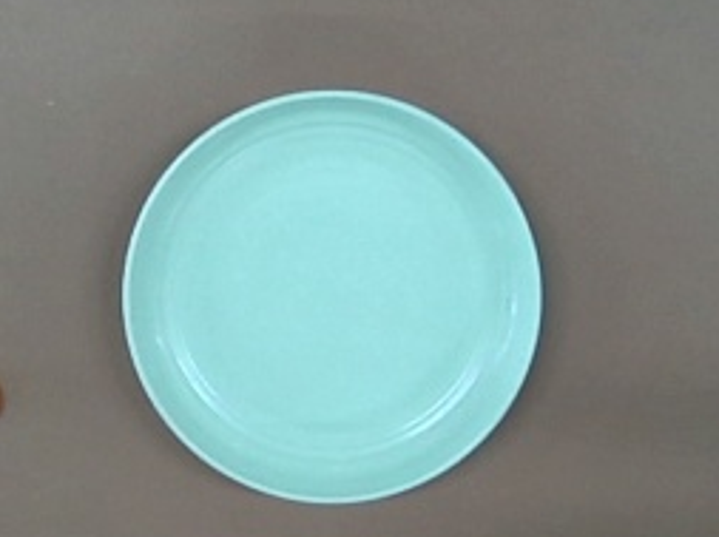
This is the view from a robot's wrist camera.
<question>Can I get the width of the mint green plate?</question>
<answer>I'd say 20.0 centimetres.</answer>
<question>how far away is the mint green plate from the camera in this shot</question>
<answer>The camera is 54.3 centimetres from the mint green plate.</answer>
